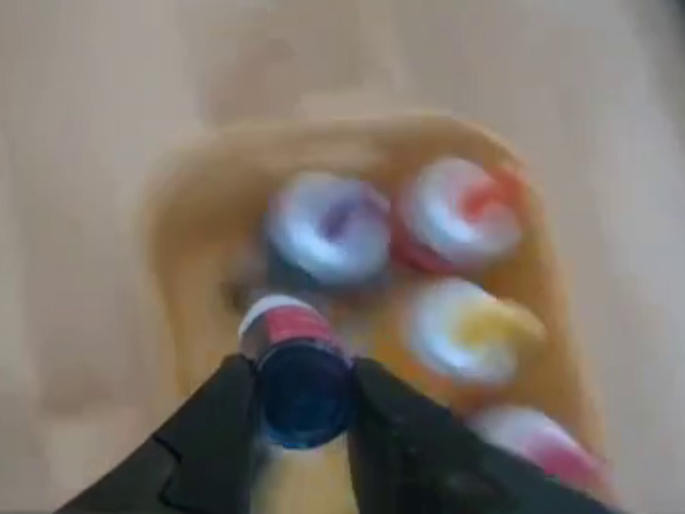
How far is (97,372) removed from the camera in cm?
24.5

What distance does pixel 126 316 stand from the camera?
25.4cm

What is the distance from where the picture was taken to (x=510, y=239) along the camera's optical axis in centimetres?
21.3

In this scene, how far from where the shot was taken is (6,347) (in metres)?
0.234

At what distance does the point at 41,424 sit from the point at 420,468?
21.4 centimetres

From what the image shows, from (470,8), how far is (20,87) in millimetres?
236

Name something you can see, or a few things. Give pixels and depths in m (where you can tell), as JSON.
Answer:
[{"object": "tan tray", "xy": [181, 241]}, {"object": "small blue food coloring bottle", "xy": [297, 382], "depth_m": 0.098}]

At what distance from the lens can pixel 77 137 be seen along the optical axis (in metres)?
0.264

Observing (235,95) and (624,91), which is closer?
(235,95)

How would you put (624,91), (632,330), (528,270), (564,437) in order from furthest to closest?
(624,91), (632,330), (528,270), (564,437)

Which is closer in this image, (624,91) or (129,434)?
(129,434)

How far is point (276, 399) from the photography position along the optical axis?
0.317ft

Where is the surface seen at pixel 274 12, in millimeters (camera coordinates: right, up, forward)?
(-35, 121, 313)

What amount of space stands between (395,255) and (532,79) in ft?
0.586

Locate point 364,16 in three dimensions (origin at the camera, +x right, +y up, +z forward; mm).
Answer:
(10, 123, 330)

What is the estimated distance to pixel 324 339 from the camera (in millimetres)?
102

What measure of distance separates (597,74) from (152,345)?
0.926 feet

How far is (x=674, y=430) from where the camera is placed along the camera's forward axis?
334mm
